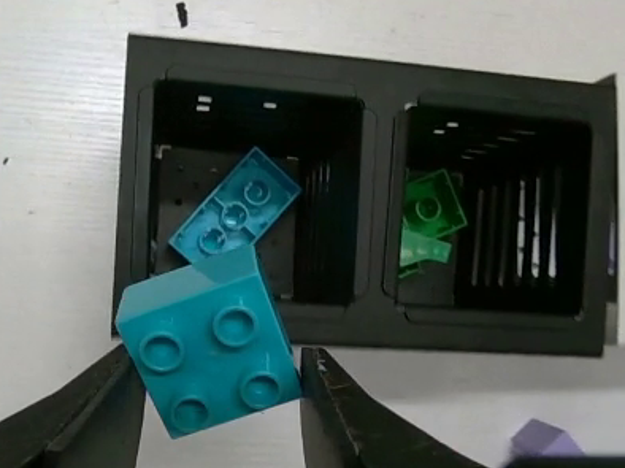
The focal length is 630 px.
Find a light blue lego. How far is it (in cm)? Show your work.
Pixel: (200, 327)
Edges: (179, 269), (232, 419)
Apparent size = sqrt((232 - 179)^2 + (419 - 269)^2) = 159 px
Physical size ≈ 3.6 cm
Depth = focal length * physical size / apparent size = 630 * 3.6 / 159 = 14.3 cm
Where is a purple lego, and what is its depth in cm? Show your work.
Pixel: (538, 438)
Edges: (513, 437), (570, 437)
Apparent size = 570 - 513 = 57 px
Physical size ≈ 3.3 cm
Depth = focal length * physical size / apparent size = 630 * 3.3 / 57 = 36.5 cm
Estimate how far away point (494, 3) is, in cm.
37.0
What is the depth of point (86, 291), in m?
0.341
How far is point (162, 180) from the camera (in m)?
0.319
